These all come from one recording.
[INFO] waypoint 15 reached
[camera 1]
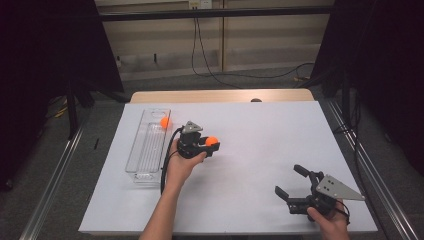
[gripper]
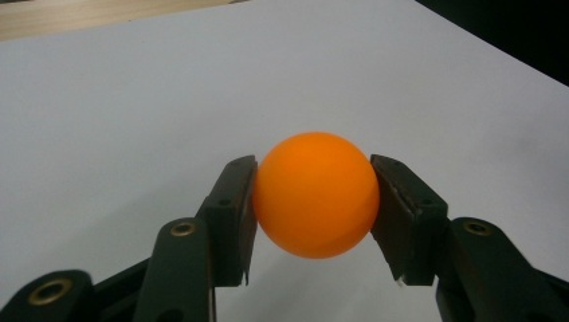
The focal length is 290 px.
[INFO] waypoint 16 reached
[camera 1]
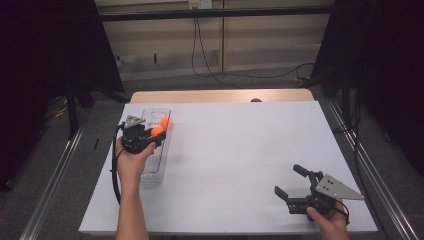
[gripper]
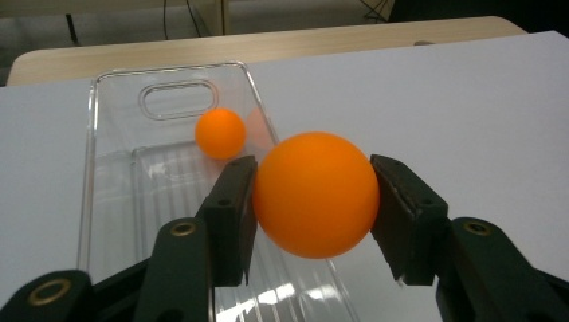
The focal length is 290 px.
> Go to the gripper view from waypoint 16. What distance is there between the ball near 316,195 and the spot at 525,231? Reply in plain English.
It comes to 0.26 metres.
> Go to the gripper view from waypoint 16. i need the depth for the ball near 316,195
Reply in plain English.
About 0.07 metres from the camera.
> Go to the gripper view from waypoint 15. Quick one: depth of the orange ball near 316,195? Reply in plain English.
0.07 metres or so.
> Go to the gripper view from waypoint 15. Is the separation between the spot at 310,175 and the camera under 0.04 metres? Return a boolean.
False
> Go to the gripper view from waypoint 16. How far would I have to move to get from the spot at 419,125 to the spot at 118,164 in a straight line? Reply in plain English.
They're about 0.29 metres apart.
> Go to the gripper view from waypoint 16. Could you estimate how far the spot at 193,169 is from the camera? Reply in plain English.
The camera is 0.23 metres from the spot at 193,169.
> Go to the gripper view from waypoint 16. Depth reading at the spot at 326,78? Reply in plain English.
0.33 metres or so.
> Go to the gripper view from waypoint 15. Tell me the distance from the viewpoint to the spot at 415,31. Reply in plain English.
Its depth is about 0.38 metres.
